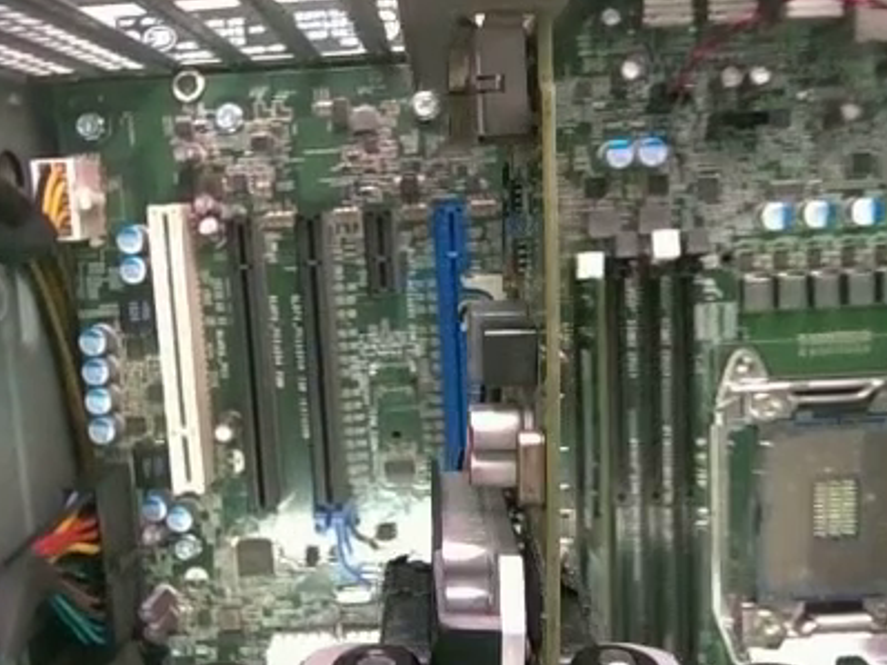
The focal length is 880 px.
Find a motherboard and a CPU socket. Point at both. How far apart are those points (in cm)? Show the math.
Motherboard: pixel (345, 374), depth: about 26.8 cm
CPU socket: pixel (843, 508), depth: about 27.0 cm
Difference across the image: about 16.0 cm
Depth difference = 27.0 - 26.8 = 0.2 cm
Distance = sqrt(difference across the image^2 + depth difference^2) = sqrt(16.0^2 + 0.2^2) = 16.0 cm
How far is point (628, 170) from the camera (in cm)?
26.0
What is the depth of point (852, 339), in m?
0.265
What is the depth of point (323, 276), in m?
0.259
